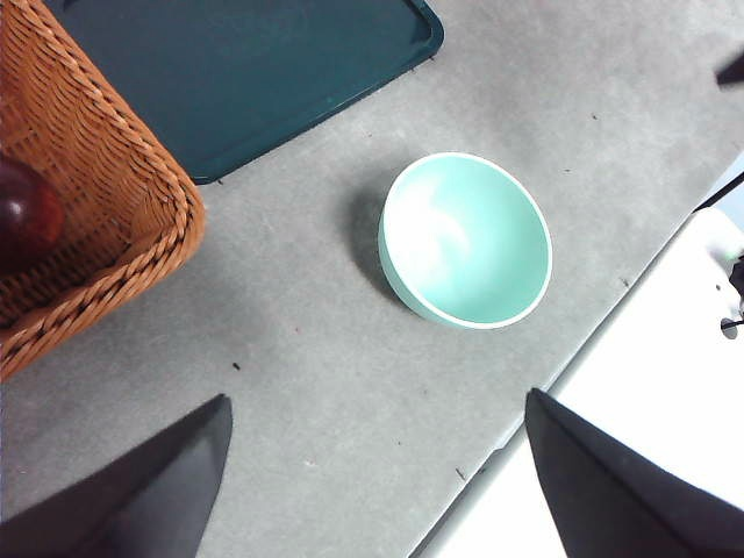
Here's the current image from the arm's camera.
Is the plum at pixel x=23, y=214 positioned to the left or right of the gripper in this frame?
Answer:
Left
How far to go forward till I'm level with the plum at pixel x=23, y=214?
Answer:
13.6 cm
